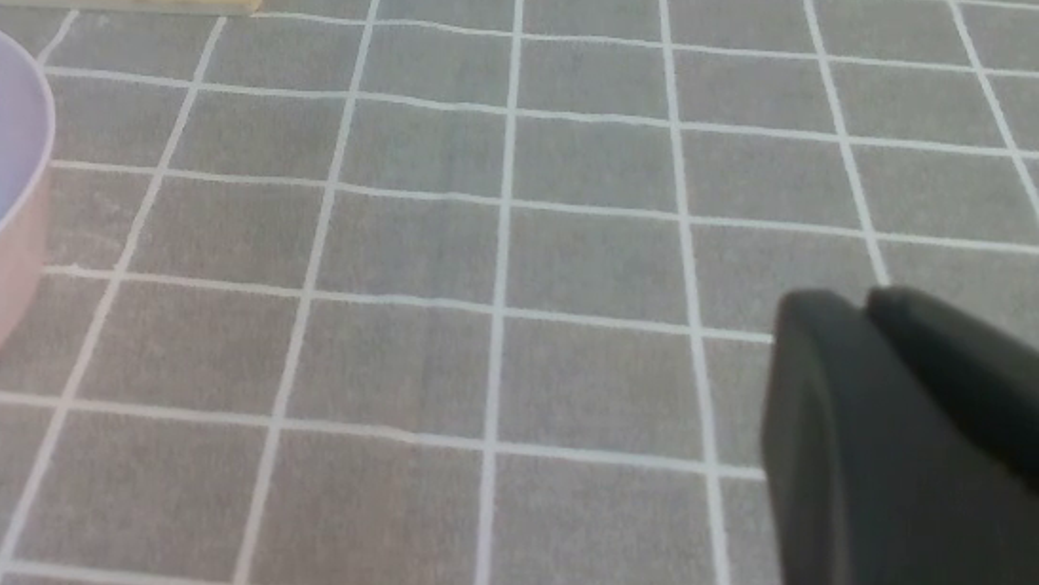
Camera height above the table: 22 cm
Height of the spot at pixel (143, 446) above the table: 0 cm
